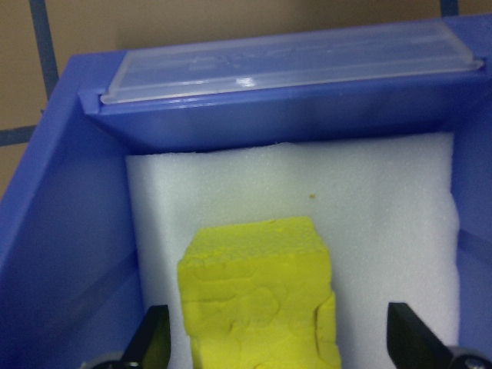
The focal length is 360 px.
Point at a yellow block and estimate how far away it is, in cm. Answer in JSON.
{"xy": [257, 295], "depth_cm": 13.4}
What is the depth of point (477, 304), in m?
0.18
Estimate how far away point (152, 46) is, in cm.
21.4
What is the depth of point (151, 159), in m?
0.19
